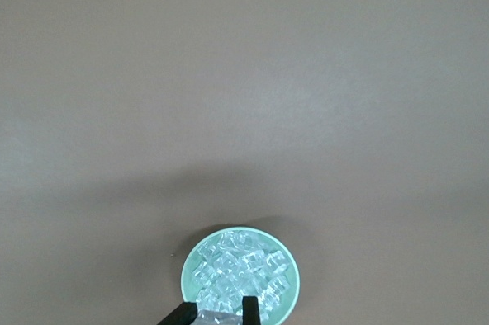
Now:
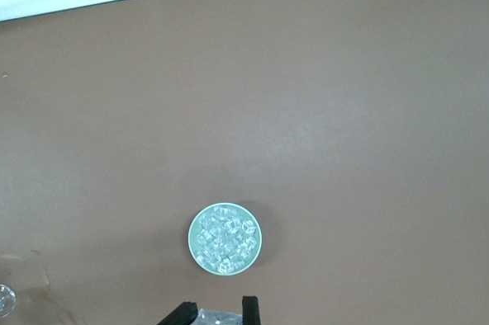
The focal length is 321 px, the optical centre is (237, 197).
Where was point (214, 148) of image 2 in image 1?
[222, 134]
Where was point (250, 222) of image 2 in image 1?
[279, 253]
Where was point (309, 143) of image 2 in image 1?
[376, 126]
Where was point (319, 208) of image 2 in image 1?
[384, 229]
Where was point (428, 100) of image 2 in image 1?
out of view
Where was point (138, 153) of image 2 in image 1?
[99, 140]
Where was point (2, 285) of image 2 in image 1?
out of view
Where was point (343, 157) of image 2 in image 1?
[428, 150]
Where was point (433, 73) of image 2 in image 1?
out of view
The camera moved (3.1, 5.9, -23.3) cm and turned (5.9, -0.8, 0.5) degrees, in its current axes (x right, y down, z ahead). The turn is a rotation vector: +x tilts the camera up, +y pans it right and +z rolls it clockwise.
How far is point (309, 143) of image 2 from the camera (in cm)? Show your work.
Same point in image 1: (376, 126)
Lens distortion: small
With the camera's turn undone = (376, 126) rotated by (-5.9, 0.8, -0.5) degrees = (378, 158)
Shift in x = 378 − 309 = 69 px
Pixels from centre = 378 − 237 = 141 px
Depth = (focal length × move right − pixels from centre × move ahead) ÷ shift = (321 × 3.1 − 141 × (-23.3)) ÷ 69 = (995.1 − (-3285.3)) ÷ 69 = 4280.4 ÷ 69 = 62.0 cm
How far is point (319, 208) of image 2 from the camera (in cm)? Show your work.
Same point in image 1: (384, 229)
Lens distortion: small
With the camera's turn undone = (384, 229) rotated by (-5.9, 0.8, -0.5) degrees = (392, 262)
Shift in x = 392 − 319 = 73 px
Pixels from centre = 392 − 237 = 155 px
Depth = (focal length × move right − pixels from centre × move ahead) ÷ shift = (321 × 3.1 − 155 × (-23.3)) ÷ 73 = (995.1 − (-3611.5)) ÷ 73 = 4606.6 ÷ 73 = 63.1 cm
